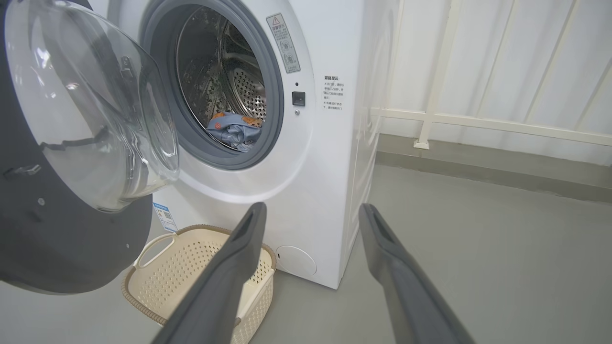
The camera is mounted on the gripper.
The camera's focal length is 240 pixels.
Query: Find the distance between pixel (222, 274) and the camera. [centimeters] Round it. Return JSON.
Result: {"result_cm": 7}
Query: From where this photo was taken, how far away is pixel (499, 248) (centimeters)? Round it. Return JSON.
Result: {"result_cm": 73}
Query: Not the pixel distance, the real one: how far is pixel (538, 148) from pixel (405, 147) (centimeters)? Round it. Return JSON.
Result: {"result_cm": 64}
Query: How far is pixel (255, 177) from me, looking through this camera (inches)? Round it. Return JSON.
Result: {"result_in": 21}
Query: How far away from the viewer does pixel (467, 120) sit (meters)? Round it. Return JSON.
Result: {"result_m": 1.14}
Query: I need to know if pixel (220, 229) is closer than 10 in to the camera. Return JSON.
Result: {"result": false}
